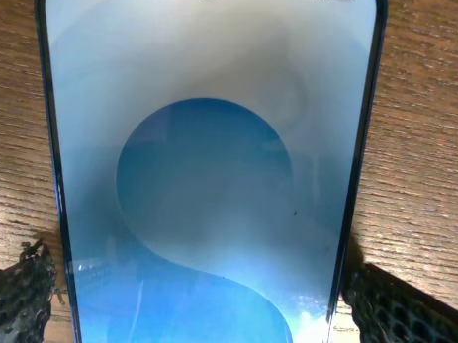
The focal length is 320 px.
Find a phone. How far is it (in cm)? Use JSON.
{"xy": [210, 80], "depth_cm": 7.8}
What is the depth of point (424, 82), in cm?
8.3
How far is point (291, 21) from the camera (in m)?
0.073
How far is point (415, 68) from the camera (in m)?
0.082
